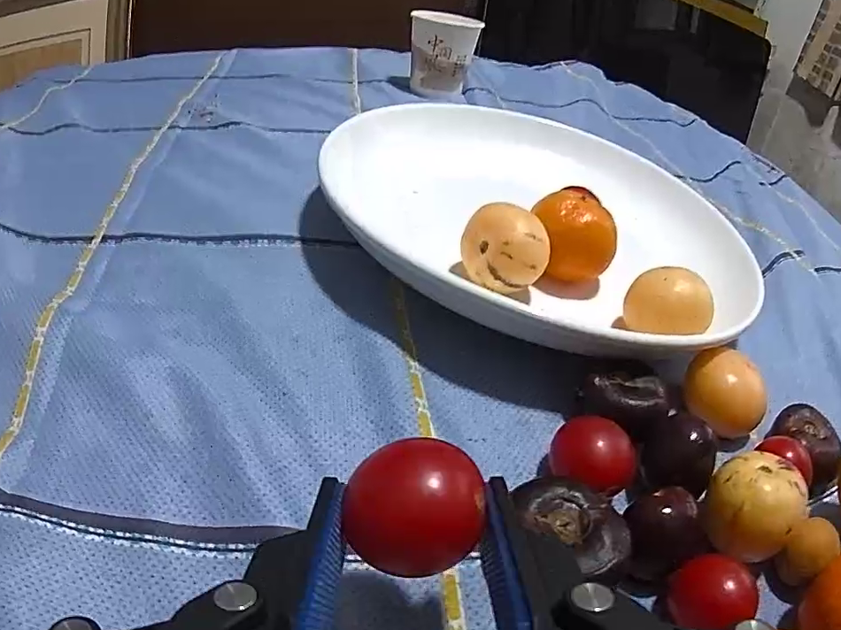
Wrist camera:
<question>A tray lid slides in from the camera's right side. Which is hidden last: the paper cup or the orange at <578, 223>?</question>
<answer>the paper cup</answer>
<question>To set a cup down right next to the orange at <578, 223>, which side of the image should it go on, right or left?</question>
<answer>right</answer>
<question>Would a camera move just long enough to touch the red tomato at <411, 510> be too short to touch the paper cup?</question>
<answer>yes</answer>
